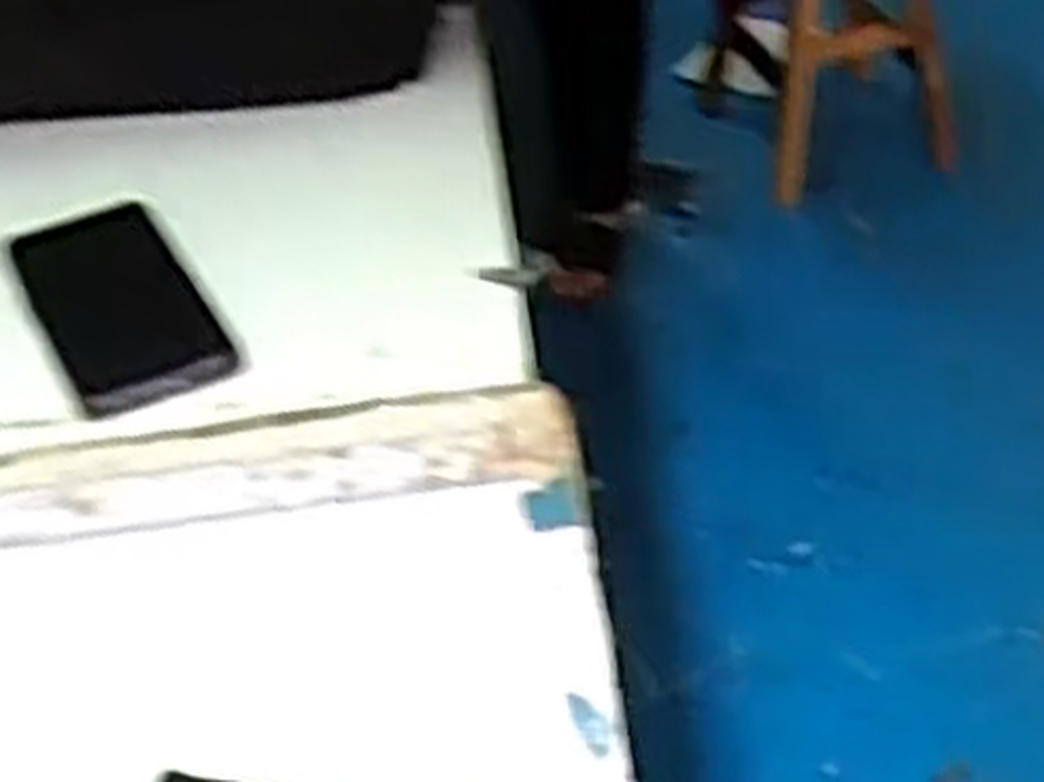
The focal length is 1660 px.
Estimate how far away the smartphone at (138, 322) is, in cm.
79.7
